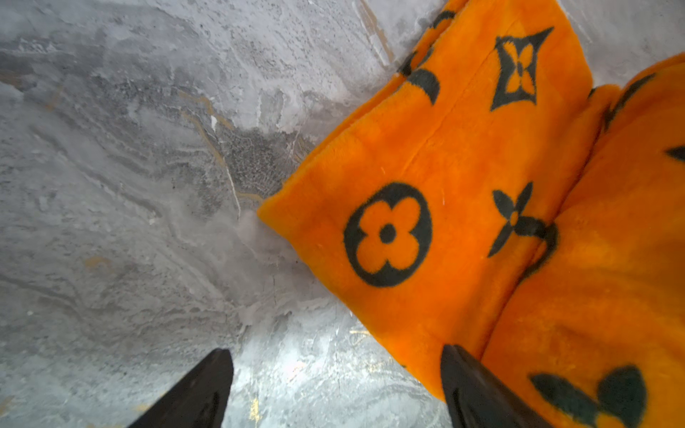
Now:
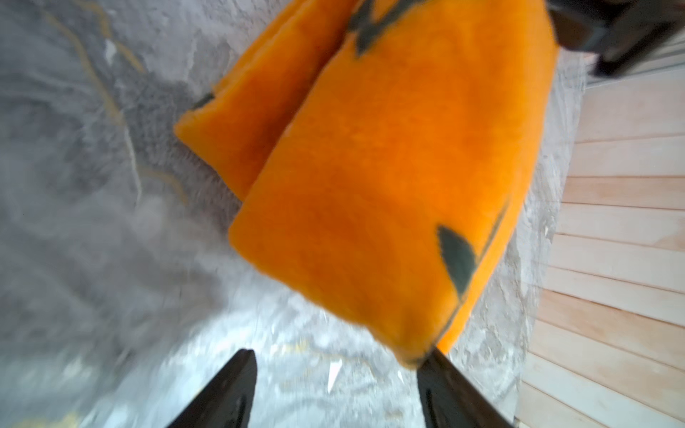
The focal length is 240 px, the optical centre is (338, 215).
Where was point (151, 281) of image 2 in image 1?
[254, 273]
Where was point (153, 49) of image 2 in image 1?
[236, 112]
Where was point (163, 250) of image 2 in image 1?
[258, 249]
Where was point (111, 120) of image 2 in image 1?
[219, 165]
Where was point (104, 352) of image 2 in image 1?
[231, 325]
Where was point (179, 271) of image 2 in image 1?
[271, 264]
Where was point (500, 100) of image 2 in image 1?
moved
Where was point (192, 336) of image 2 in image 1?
[286, 316]
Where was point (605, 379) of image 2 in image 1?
out of view
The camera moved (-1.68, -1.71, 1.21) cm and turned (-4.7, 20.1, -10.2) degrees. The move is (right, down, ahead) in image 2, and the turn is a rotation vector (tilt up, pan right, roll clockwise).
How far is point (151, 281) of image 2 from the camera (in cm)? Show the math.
Same point in image 1: (254, 273)
Lens distortion: small
With the camera's turn undone = (254, 273) rotated by (4.7, -20.1, 10.2) degrees = (134, 236)
Disparity in y = 236 − 281 = -45 px
Pixels from centre = 236 − 215 = 21 px
Depth = (focal length × move down − pixels from centre × move ahead) ÷ disparity = (240 × (-1.71) − 21 × 1.21) ÷ (-45) = (-410.4 − 25.41) ÷ (-45) = -435.81 ÷ (-45) = 9.7 cm
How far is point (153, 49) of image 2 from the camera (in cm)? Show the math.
Same point in image 1: (236, 112)
Lens distortion: small, but non-square pixels can throw off triangulation
Depth ≈ 8.5 cm
